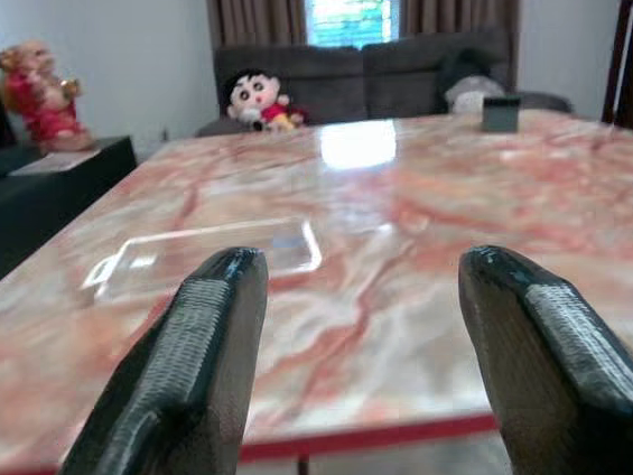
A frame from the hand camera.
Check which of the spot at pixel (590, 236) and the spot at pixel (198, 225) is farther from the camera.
the spot at pixel (198, 225)
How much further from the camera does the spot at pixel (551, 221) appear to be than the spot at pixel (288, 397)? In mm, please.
approximately 186 millimetres
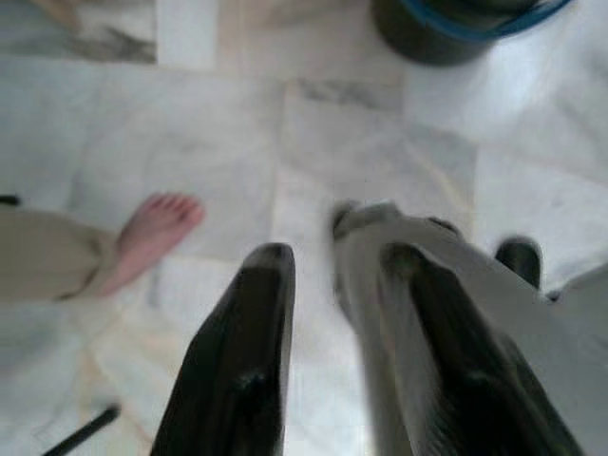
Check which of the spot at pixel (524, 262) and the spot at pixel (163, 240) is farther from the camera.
the spot at pixel (163, 240)
